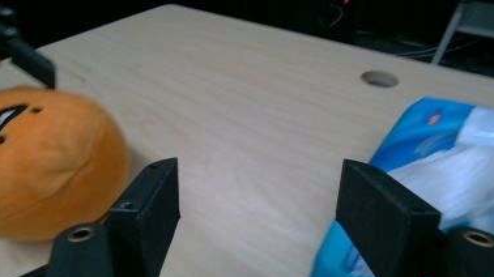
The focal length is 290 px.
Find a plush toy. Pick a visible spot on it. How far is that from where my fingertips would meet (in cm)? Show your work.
Where the fingertips would meet: pixel (253, 173), depth ≈ 11.2 cm
Plush toy: pixel (41, 153), depth ≈ 17.0 cm
Forward = object depth - fingertip depth = 17.0 - 11.2 = 5.8 cm
Right of the fingertips ≈ -12.3 cm
Down from the fingertips ≈ -0.8 cm
Straight-line distance = √(forward² + right² + down²) = √(5.8² + (-12.3)² + (-0.8)²) = 13.6 cm
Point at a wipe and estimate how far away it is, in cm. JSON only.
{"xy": [456, 179], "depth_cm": 13.7}
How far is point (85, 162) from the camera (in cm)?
18.5
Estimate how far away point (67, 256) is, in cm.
5.6
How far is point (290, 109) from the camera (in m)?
0.351
